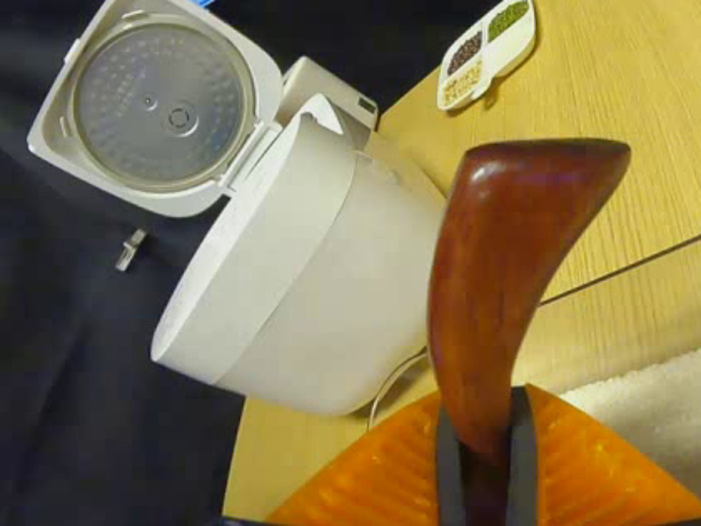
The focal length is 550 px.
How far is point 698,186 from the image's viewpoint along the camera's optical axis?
0.850 ft

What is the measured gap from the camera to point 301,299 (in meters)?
0.34

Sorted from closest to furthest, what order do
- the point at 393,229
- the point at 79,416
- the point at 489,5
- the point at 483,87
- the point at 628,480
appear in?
the point at 628,480 < the point at 393,229 < the point at 483,87 < the point at 489,5 < the point at 79,416

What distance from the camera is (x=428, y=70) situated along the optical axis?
0.79 m

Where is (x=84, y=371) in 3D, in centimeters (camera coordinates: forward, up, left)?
(112.8, -31.5, 63.8)

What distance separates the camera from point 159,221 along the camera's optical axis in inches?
40.70

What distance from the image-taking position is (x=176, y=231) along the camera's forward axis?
1051 mm

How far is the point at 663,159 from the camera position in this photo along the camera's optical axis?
0.956ft

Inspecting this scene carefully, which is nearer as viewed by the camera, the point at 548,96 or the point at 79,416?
the point at 548,96

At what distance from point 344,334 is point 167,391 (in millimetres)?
994

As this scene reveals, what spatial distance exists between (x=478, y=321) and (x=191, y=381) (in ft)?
4.14

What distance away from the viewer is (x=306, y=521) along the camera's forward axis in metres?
0.09

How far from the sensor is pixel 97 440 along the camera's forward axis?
1.04 metres

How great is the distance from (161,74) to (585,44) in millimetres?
425

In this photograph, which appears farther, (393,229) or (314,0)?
(314,0)

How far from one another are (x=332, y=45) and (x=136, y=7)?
1.332 ft

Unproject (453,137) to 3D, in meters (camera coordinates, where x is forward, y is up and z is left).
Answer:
(0.556, 0.153, -0.110)

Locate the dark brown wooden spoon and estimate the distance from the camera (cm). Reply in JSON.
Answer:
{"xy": [506, 261], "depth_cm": 9.3}
